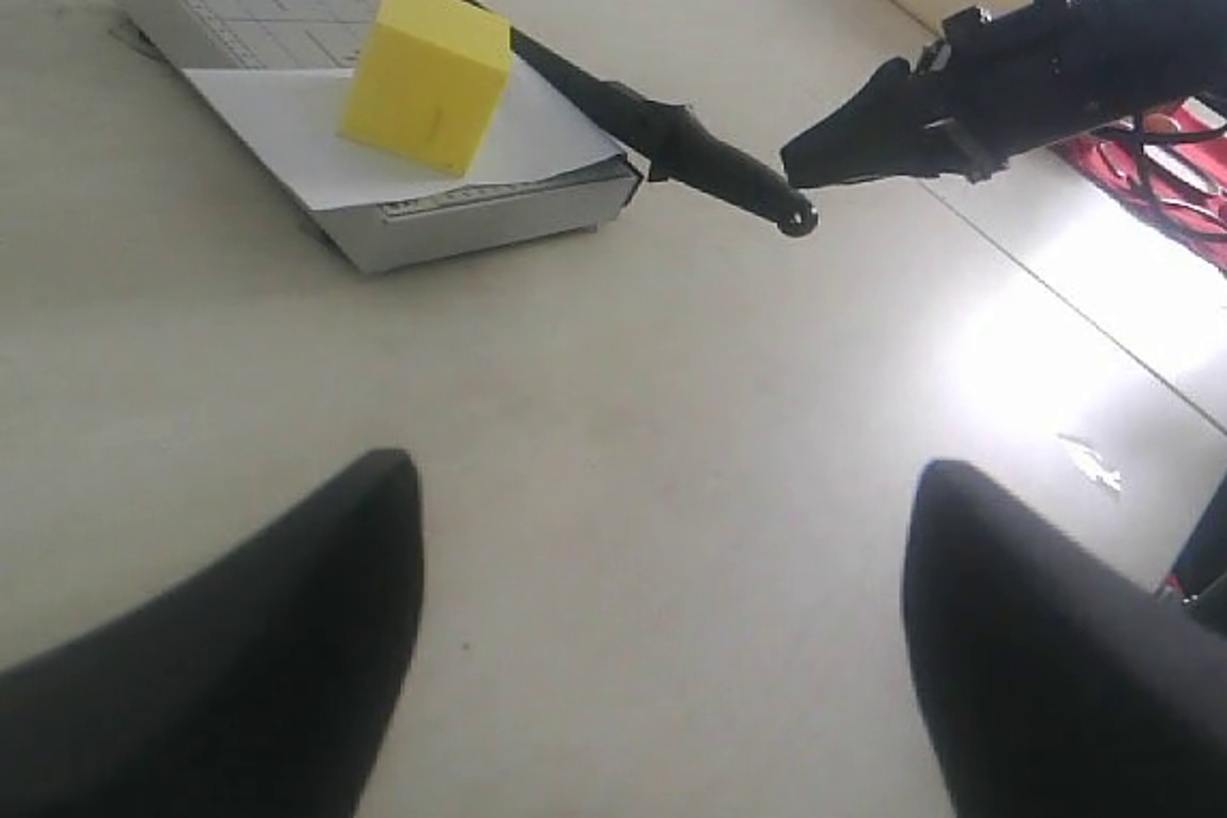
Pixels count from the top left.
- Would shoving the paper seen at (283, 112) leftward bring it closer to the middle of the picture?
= no
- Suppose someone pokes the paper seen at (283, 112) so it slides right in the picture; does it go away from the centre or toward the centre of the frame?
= toward the centre
